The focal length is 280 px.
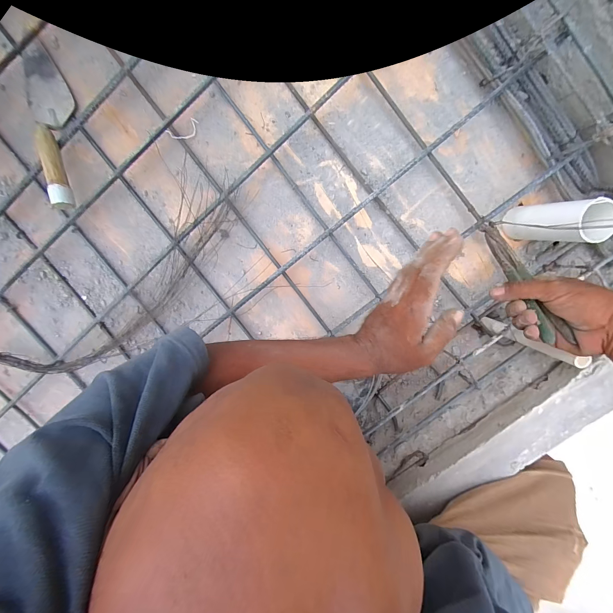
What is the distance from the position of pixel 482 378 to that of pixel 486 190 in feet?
1.12

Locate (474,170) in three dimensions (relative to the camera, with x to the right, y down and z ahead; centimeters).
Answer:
(30.4, -24.6, 51.5)

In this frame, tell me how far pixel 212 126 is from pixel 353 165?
26.2cm

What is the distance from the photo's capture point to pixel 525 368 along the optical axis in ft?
1.57

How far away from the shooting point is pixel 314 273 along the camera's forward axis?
0.55 m

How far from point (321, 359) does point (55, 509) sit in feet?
0.77

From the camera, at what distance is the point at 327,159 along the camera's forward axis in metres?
0.51

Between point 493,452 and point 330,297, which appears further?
point 330,297

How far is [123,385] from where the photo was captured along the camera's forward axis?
0.22 metres

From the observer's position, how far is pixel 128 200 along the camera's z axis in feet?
1.73

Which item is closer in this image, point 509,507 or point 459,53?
point 509,507

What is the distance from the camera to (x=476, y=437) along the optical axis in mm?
445

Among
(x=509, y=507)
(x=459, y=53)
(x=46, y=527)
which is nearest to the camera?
(x=46, y=527)

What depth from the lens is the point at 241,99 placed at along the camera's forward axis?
0.50 meters

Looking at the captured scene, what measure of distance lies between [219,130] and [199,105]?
1.95 inches

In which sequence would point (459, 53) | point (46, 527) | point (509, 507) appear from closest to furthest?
point (46, 527) < point (509, 507) < point (459, 53)

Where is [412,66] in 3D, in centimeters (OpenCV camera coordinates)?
(18.2, -41.3, 48.9)

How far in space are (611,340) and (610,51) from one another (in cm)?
39.5

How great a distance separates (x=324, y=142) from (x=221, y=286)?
325 mm

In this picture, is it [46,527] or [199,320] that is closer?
[46,527]

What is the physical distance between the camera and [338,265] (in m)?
0.55

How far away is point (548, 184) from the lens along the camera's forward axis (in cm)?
51.6

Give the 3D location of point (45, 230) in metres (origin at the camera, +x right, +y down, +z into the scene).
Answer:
(-0.508, -0.147, 0.554)
